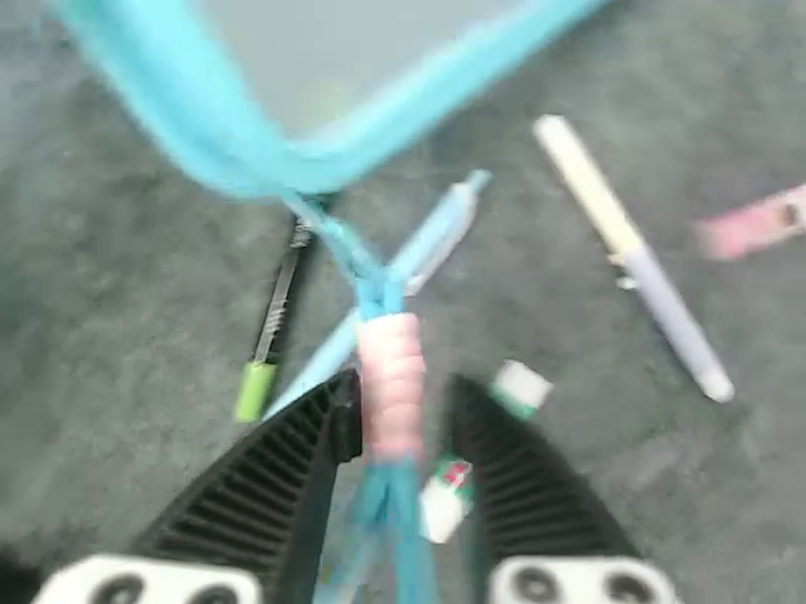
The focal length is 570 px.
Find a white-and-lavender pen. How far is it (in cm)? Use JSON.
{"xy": [629, 251], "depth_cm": 23.6}
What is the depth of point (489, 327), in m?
0.242
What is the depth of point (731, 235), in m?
0.242
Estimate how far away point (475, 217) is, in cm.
23.6
